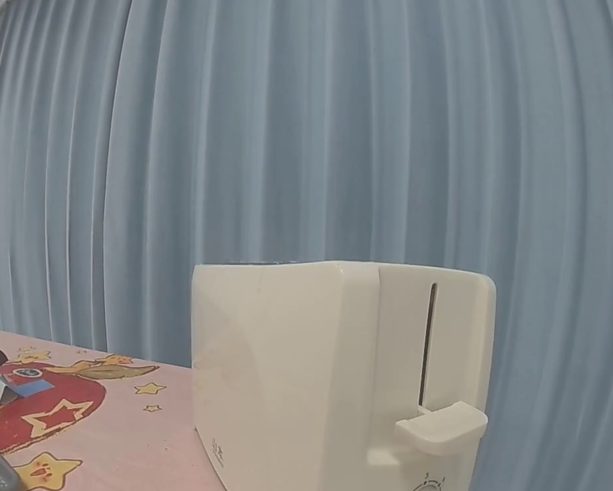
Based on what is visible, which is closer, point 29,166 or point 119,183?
point 119,183

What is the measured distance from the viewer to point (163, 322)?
1094mm

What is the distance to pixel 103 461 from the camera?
21.0 cm

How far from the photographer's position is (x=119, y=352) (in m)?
1.11

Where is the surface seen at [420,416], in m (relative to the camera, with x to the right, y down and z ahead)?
(0.054, 0.075, 0.139)

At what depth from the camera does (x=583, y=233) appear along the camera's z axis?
2.404ft

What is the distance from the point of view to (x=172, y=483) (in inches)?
7.71

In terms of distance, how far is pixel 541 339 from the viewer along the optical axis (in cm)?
74.4

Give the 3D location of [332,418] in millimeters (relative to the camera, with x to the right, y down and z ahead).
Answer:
(11, 65, 119)

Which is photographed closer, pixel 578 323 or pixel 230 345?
pixel 230 345

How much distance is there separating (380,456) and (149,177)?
1179mm

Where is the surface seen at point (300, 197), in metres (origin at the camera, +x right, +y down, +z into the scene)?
(-0.017, -0.133, 0.968)

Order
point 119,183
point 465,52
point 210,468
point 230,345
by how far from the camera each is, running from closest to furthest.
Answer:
1. point 230,345
2. point 210,468
3. point 465,52
4. point 119,183

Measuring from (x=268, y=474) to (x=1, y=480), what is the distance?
0.677ft

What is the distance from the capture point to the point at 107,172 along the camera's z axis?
1.16 metres

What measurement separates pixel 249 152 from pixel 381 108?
39.0cm

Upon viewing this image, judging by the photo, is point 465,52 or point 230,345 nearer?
point 230,345

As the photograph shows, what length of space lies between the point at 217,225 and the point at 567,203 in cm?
93.7

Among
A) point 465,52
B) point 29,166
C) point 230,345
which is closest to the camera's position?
point 230,345

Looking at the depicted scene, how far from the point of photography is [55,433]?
0.793 feet

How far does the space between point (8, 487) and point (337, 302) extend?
253 mm

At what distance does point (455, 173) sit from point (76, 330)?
147.6 centimetres

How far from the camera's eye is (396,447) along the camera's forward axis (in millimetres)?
132
